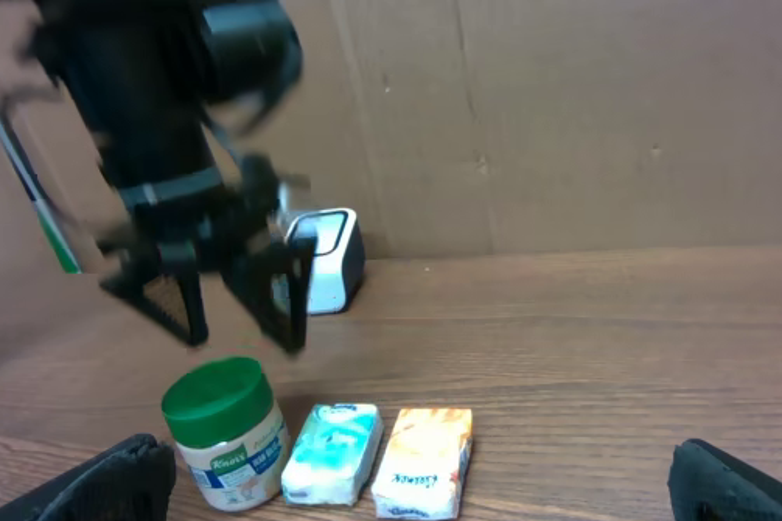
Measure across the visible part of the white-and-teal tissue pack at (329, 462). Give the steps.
True span: about 7.3 cm
Edges: (315, 505), (349, 404)
Span in pixels = sqrt((349 - 315)^2 + (505 - 404)^2) = 107 px
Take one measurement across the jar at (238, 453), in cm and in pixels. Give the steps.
True span: about 9.9 cm
Edges: (202, 366), (259, 502)
Span in pixels = sqrt((259 - 202)^2 + (502 - 366)^2) = 147 px
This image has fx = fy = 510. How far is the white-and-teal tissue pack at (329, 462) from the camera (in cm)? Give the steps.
Depth = focal length * true span / span in pixels = 510 * 7.3 / 107 = 34.8 cm
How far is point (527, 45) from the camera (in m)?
0.536
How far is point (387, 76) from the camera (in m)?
0.598
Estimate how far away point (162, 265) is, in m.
0.285
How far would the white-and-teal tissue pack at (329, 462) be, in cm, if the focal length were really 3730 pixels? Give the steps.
Depth = focal length * true span / span in pixels = 3730 * 7.3 / 107 = 254.5 cm
